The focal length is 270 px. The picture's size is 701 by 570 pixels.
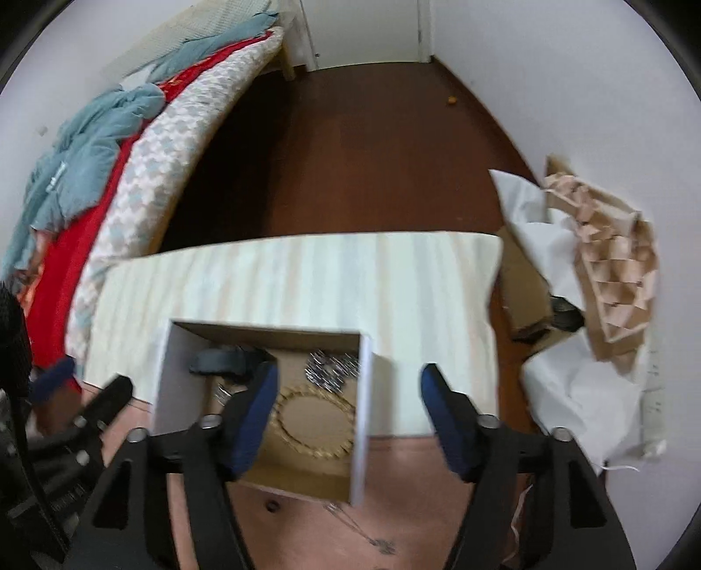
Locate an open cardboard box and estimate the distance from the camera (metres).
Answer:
(362, 395), 0.165 metres

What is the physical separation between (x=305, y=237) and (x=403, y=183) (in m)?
0.748

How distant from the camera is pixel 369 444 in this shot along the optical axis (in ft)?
0.703

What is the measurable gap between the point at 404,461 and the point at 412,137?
3.980ft

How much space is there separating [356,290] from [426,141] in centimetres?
105.3

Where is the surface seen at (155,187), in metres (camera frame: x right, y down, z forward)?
(-0.412, -0.234, 0.432)

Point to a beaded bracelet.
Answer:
(316, 417)

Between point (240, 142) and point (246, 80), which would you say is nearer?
point (246, 80)

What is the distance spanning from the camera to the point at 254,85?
5.144 feet

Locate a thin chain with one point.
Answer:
(364, 533)

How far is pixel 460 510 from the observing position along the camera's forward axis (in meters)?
0.176

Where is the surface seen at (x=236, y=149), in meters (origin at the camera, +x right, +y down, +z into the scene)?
(-0.579, -0.764, 1.154)

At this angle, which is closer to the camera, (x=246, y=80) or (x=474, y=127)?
(x=246, y=80)

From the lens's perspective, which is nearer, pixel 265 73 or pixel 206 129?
pixel 206 129

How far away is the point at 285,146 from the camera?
3.610 ft

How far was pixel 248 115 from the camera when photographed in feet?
4.304

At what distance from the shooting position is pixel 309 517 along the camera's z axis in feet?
0.624

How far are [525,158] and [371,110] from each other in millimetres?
803

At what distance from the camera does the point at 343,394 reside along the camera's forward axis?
0.234 metres

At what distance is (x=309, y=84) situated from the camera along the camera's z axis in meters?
1.407
